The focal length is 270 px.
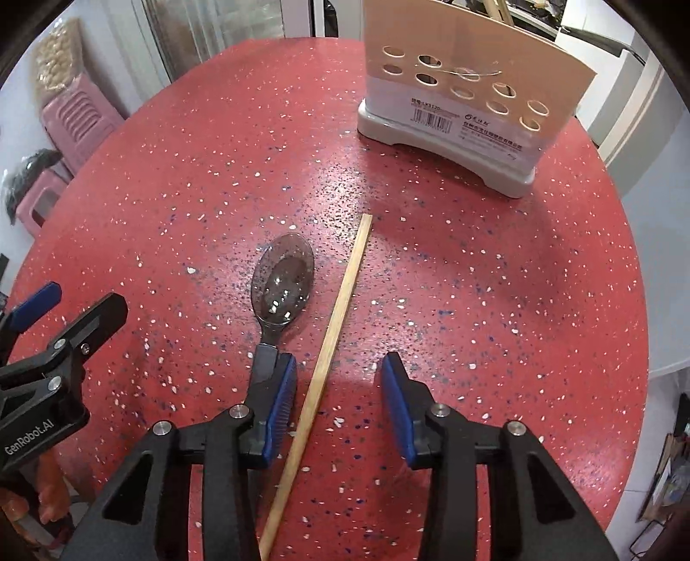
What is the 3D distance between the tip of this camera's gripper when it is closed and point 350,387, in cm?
4.5

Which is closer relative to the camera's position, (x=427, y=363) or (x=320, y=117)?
(x=427, y=363)

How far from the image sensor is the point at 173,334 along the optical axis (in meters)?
0.18

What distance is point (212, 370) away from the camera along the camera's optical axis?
0.17 m

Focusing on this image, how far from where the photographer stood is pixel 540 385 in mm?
162

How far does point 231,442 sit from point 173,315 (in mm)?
160

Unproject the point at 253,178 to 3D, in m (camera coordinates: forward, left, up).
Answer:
(0.231, 0.082, 0.112)

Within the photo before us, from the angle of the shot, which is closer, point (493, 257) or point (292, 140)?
point (493, 257)

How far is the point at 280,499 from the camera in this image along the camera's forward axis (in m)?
0.13

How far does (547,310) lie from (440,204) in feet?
0.46

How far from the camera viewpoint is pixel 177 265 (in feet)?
0.65

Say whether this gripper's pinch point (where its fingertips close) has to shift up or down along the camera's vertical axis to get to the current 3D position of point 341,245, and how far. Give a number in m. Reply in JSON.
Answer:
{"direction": "up", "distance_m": 0.074}

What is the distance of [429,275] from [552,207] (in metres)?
0.21

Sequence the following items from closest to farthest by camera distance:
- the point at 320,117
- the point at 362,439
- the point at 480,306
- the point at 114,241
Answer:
the point at 362,439 < the point at 480,306 < the point at 114,241 < the point at 320,117

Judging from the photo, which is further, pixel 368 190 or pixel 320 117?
pixel 320 117

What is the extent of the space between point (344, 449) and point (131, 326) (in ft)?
0.66

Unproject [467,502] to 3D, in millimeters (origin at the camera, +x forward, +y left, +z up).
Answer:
(39, -28, -45)

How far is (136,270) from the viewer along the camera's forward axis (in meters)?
0.20

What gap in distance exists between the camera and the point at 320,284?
193mm

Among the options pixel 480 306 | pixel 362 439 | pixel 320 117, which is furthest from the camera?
pixel 320 117

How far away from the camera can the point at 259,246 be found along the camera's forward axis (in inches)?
8.03

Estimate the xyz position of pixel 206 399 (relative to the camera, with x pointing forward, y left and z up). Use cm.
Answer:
(16.3, 9.3, -7.5)

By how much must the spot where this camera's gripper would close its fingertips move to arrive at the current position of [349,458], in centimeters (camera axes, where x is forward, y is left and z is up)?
(2.1, -0.7, -7.0)

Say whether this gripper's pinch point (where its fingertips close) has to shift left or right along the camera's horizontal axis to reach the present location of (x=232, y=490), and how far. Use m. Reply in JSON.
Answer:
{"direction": "left", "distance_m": 0.026}

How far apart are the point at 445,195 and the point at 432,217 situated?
0.112ft

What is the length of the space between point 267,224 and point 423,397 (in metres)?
0.18

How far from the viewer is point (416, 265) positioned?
0.20m
